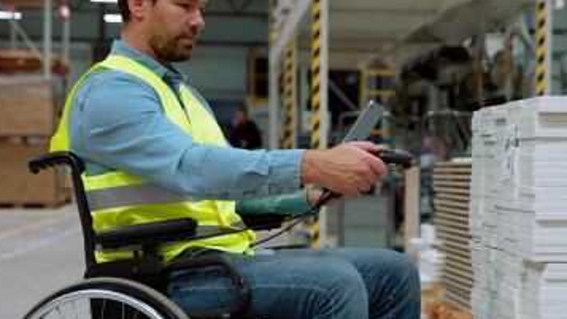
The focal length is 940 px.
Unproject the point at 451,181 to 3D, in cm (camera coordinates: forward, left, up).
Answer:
(565, -102, -14)

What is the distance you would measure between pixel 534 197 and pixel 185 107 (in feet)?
3.38

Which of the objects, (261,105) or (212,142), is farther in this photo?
(261,105)

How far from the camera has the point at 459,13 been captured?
369 inches

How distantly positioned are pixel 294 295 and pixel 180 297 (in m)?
0.30

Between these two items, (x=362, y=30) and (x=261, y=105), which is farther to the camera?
(x=261, y=105)

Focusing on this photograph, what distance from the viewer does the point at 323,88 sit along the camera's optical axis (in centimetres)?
776

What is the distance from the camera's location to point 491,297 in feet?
9.08

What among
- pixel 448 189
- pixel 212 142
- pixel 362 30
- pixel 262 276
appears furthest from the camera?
pixel 362 30

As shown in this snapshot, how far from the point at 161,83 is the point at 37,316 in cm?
70

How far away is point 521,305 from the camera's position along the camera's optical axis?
8.01 feet

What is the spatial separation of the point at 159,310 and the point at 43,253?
318 inches

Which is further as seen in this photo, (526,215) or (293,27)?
(293,27)

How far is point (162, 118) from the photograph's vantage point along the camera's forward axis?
2.33 meters

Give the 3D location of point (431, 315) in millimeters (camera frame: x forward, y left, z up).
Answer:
(5606, -891, -940)

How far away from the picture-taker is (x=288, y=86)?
12.5m

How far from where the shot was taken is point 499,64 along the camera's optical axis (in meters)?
10.3

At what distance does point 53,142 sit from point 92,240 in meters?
0.36

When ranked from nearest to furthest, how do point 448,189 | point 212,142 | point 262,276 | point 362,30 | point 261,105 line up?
1. point 262,276
2. point 212,142
3. point 448,189
4. point 362,30
5. point 261,105

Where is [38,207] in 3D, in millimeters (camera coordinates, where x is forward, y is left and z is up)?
(17492, 4486, -876)

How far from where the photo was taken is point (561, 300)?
2.28 m

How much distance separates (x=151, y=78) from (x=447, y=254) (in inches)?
136

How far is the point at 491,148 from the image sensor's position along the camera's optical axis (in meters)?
2.78
